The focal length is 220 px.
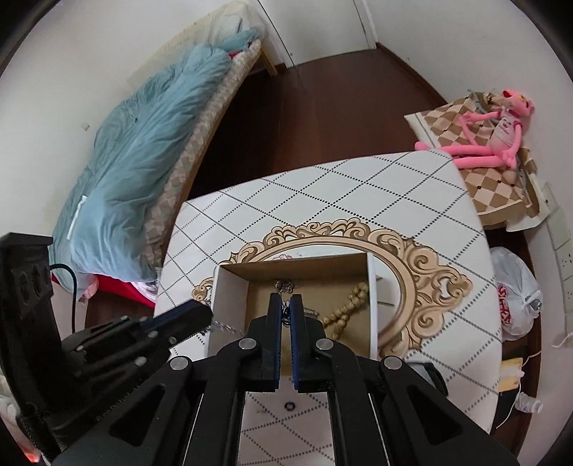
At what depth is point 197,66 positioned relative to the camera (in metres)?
0.87

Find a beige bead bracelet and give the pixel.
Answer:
(349, 304)

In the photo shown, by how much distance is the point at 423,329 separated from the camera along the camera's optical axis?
0.656ft

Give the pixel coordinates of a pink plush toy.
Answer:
(494, 132)

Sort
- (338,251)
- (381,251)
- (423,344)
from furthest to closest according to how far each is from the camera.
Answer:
(338,251)
(381,251)
(423,344)

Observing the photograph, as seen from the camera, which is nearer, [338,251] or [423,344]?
[423,344]

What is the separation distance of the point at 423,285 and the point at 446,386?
12.9 cm

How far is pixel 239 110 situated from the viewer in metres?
1.57

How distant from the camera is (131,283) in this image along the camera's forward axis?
494 mm

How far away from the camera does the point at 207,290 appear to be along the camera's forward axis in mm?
343

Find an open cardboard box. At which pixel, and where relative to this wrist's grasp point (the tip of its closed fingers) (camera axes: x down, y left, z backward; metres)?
(229, 286), offset (0.018, 0.072, -0.141)

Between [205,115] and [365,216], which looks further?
[205,115]

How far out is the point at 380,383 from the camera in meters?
0.06

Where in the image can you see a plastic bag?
(516, 297)

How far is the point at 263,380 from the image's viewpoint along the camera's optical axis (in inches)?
2.48

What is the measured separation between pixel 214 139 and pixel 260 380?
173.4 cm

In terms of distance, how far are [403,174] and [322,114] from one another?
1074 millimetres

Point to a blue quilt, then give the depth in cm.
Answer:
[136,161], 48.3 cm

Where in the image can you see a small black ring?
(289, 406)

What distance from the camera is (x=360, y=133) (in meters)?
0.96

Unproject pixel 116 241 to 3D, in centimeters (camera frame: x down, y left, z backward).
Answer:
(-0.4, 38.3, -39.6)

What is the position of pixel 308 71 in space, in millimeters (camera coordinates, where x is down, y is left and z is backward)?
(-1517, -209, -1508)

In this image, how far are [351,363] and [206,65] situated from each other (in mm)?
1256
